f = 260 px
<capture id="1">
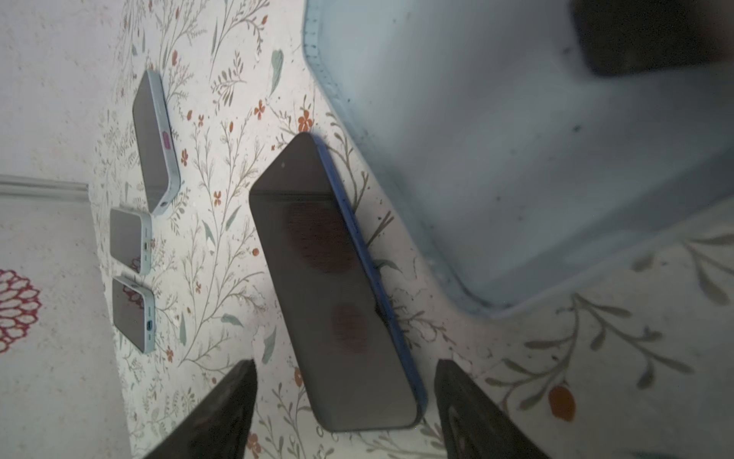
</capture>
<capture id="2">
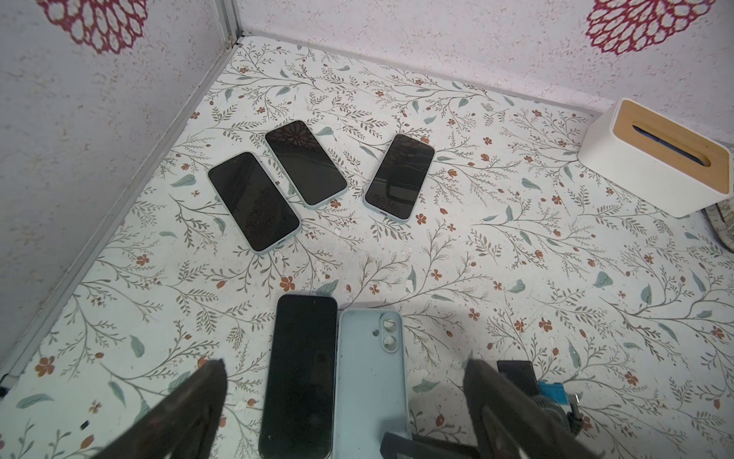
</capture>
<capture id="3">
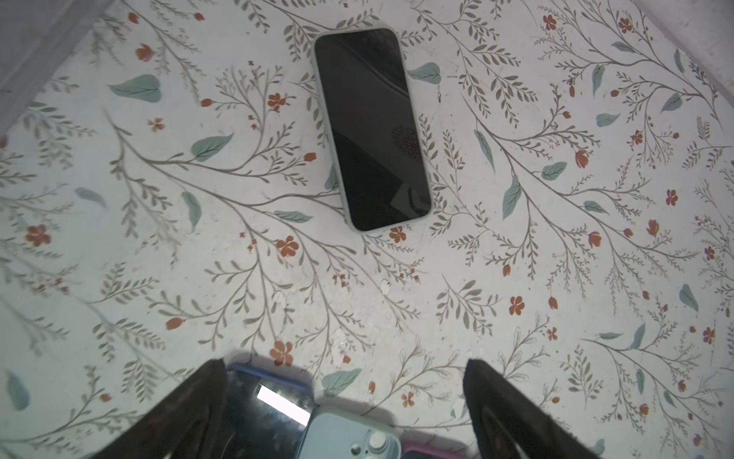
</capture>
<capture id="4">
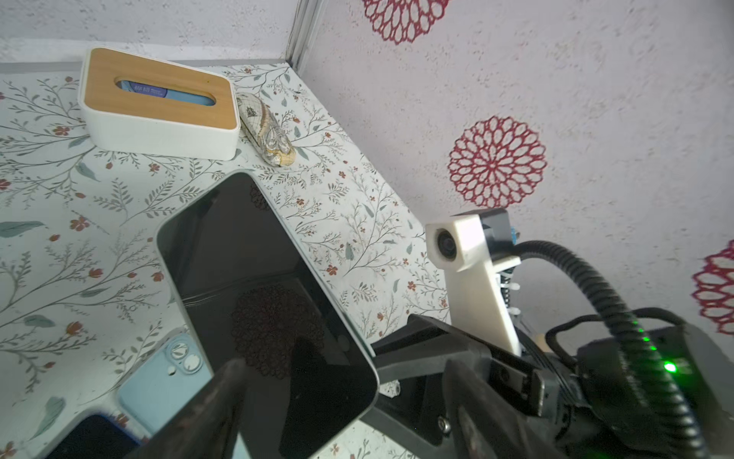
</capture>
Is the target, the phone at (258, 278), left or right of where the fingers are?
It's left for the phone at (258, 278).
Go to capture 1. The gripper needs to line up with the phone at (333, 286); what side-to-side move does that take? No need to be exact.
5mm to the left, more or less.
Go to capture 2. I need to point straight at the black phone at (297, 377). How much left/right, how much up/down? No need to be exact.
Translate 48mm to the left and 167mm down.
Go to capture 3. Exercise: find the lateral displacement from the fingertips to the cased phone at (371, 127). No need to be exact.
My estimate is 23mm to the right.
